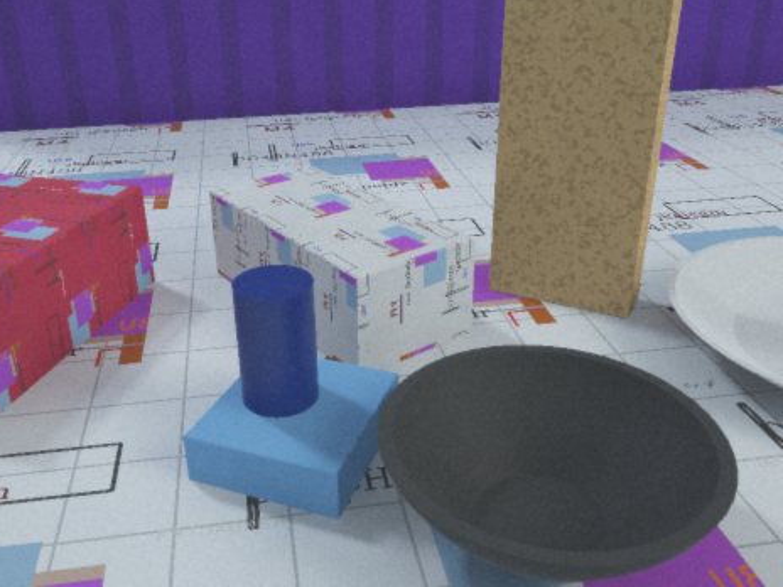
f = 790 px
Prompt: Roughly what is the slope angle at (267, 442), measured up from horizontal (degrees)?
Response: approx. 0°

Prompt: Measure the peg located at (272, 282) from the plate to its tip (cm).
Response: approx. 4.7 centimetres

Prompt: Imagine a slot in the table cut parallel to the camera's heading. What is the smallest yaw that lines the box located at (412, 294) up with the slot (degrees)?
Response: approx. 38°

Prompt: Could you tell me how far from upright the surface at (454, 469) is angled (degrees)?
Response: approx. 45°

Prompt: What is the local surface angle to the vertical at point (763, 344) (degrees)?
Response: approx. 90°

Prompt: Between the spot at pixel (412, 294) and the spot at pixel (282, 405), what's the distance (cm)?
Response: approx. 8.5 centimetres

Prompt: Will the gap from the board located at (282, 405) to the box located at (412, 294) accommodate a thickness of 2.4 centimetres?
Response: no

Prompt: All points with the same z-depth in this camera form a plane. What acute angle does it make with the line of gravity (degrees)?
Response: approx. 27°

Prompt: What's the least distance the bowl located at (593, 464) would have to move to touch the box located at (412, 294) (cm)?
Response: approx. 5.3 centimetres

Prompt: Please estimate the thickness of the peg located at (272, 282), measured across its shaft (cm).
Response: approx. 2.8 centimetres

